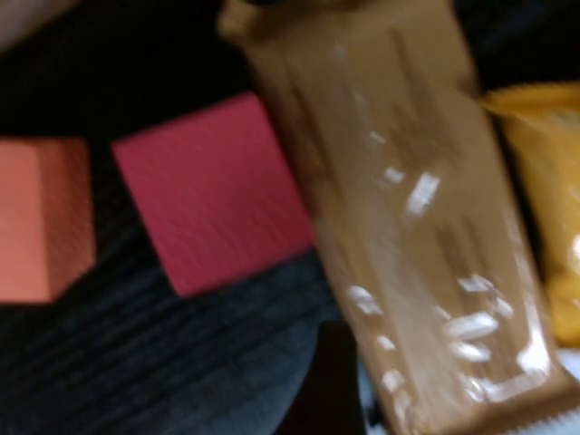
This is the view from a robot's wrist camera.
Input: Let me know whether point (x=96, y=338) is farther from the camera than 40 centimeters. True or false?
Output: False
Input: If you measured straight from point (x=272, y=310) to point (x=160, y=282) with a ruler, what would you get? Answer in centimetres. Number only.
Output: 3.5
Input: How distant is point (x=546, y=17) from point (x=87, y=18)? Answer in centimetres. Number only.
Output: 13.2
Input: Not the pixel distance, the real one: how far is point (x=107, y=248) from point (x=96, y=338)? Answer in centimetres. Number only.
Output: 2.8
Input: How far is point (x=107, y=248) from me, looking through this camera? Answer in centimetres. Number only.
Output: 16.2
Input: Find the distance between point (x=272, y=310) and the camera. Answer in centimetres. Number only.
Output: 16.9
